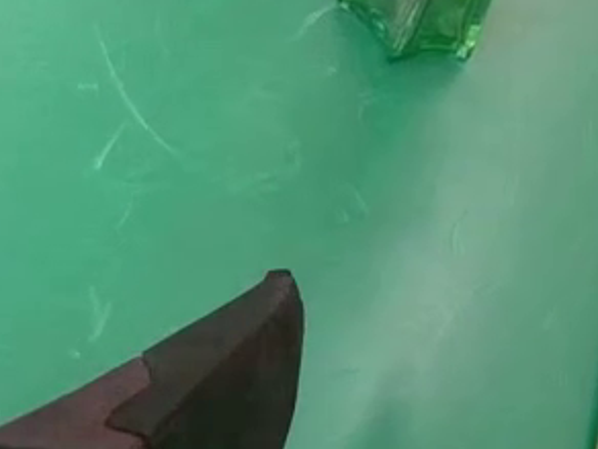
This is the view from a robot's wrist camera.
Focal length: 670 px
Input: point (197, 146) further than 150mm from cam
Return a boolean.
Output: True
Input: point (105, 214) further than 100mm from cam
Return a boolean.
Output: True
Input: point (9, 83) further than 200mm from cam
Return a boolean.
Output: True
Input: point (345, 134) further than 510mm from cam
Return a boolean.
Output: False
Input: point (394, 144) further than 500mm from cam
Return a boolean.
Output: False
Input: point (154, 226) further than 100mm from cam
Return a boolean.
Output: True
